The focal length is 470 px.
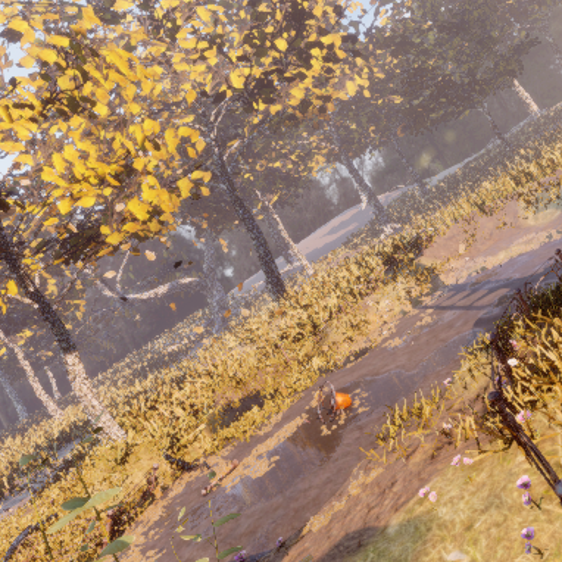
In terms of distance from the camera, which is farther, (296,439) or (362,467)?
(296,439)

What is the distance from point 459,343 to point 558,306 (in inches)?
178

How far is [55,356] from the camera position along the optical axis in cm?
7865

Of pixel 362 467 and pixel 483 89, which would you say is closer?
pixel 362 467

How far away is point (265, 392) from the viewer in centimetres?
1775

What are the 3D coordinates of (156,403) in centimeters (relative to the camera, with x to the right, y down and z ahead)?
(-486, 489, 2131)

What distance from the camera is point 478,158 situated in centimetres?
5583

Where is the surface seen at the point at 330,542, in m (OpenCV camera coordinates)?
(0.80, 3.72, 7.30)

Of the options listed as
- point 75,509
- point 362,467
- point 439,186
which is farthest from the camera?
point 439,186

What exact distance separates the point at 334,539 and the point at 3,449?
4937 cm

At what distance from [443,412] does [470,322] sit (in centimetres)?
554

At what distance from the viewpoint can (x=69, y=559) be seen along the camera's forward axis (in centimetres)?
1319

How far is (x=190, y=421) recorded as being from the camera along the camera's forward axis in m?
17.5

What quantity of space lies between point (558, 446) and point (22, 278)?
1730 cm

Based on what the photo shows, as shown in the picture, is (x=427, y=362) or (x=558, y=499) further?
(x=427, y=362)

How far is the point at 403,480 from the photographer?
7.43 metres

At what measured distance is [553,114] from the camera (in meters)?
50.0

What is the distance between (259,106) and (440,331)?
22.6 m

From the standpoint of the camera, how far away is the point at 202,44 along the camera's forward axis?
24.8 metres

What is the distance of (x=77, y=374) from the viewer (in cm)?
1782

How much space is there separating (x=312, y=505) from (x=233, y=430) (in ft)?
25.1

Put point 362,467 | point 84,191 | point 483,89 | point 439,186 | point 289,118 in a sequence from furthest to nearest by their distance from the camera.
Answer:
point 439,186, point 483,89, point 289,118, point 84,191, point 362,467

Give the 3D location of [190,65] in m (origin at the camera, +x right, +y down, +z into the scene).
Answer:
(-4.84, -11.99, 25.84)
